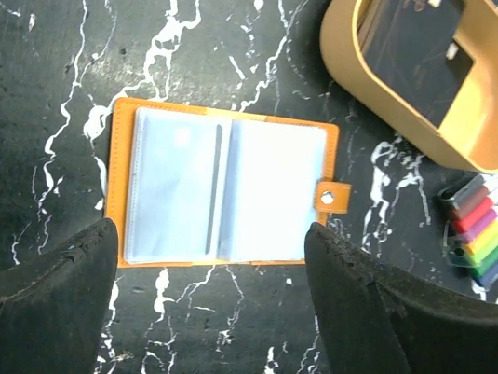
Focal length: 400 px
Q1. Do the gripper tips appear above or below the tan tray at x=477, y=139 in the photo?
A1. below

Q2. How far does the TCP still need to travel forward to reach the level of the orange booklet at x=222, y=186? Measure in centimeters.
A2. 8.4

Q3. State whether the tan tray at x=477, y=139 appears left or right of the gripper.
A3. right

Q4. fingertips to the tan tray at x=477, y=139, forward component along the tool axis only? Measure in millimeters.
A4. 163

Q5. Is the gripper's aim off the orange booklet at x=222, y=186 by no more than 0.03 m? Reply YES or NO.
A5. NO

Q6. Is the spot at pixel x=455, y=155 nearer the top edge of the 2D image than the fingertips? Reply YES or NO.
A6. YES

